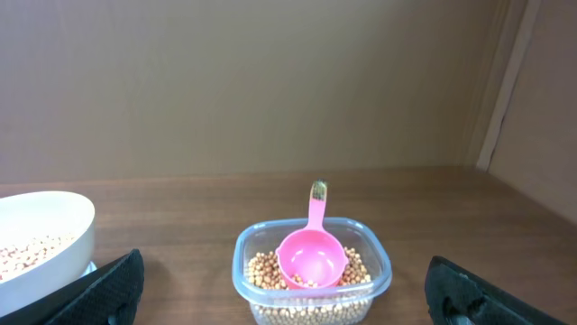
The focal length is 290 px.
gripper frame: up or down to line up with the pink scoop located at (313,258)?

Go down.

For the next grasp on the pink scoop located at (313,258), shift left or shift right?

Right, as far as I can tell.

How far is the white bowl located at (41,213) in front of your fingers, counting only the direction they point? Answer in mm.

Around 228 millimeters to go.

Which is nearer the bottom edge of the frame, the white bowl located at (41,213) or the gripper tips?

The gripper tips are nearer the bottom of the frame than the white bowl located at (41,213).

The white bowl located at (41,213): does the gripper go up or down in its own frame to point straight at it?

It's down.

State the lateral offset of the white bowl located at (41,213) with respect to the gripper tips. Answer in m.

Should be 0.307 meters to the left.

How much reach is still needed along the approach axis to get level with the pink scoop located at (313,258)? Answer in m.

Something like 0.197 meters.

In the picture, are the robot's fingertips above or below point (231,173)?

In the picture, the robot's fingertips are below point (231,173).

